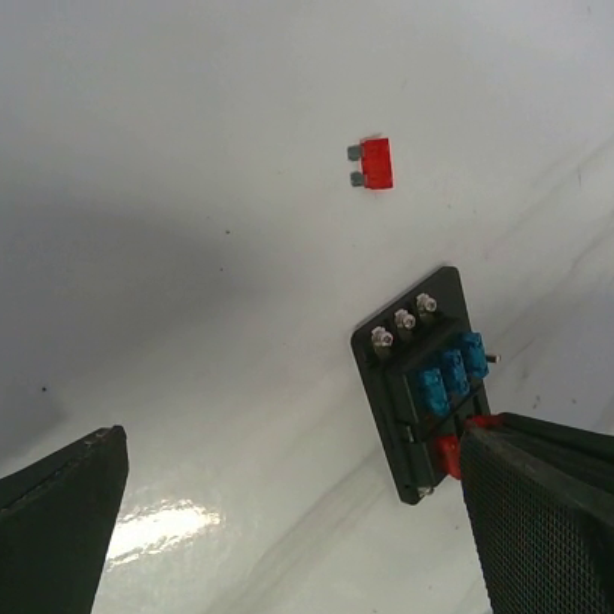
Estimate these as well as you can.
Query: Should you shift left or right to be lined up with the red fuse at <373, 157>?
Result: right
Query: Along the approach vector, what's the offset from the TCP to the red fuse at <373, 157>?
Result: ~11.9 cm
